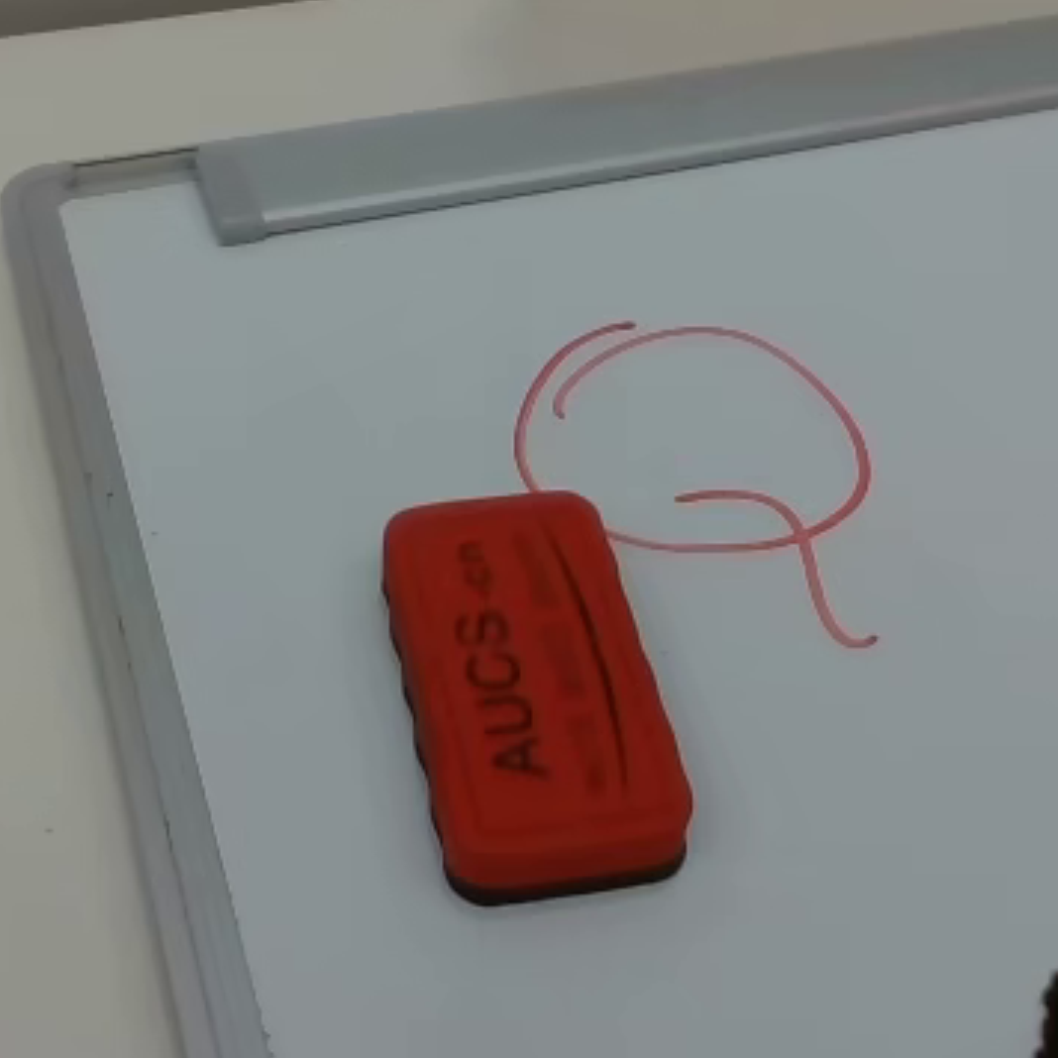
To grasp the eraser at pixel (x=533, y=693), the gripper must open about 59 mm.
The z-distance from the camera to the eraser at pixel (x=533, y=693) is 433 mm.
